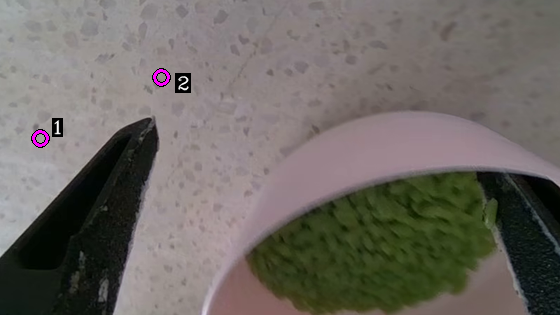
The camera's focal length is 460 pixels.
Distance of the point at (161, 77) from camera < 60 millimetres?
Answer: No
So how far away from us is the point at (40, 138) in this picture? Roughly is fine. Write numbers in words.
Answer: One hundred forty-two millimetres
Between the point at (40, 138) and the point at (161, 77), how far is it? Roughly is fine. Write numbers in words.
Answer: Forty-five millimetres
